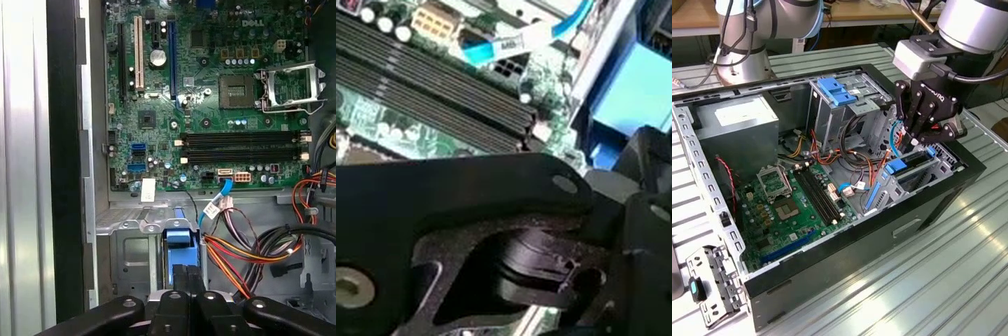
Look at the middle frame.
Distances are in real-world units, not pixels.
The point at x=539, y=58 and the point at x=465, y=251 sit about 9.4 inches from each other.
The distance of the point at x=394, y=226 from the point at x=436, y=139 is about 10.9 inches.
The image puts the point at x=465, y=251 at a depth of 4.0 inches.
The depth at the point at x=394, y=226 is 3.5 inches.
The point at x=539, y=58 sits 13.0 inches from the camera.
